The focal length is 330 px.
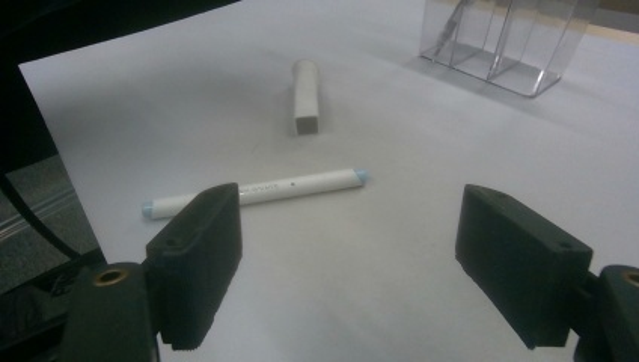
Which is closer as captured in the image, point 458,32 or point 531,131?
point 531,131

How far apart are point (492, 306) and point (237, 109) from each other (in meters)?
0.252

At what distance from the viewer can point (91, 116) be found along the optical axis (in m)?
0.312

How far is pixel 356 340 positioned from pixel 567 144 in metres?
0.214

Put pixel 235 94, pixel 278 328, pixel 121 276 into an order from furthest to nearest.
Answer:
pixel 235 94
pixel 278 328
pixel 121 276

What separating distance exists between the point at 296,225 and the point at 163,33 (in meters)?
0.394

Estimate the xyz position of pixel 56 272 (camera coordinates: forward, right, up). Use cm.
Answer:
(31.7, -25.6, -8.9)

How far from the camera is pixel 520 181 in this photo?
0.219 m

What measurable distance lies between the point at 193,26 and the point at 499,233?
500 millimetres

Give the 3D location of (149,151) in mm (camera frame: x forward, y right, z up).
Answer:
(268, -139, 24)

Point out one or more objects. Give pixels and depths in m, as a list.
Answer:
- marker (258, 190): 0.213 m

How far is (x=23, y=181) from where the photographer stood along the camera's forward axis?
1317 millimetres

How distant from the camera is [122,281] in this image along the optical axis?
6.0 cm

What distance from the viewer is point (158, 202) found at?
211 millimetres

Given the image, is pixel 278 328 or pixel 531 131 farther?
pixel 531 131

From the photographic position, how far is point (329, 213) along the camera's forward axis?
0.210m

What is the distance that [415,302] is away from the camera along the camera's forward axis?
0.166m

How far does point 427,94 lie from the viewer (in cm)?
30.2
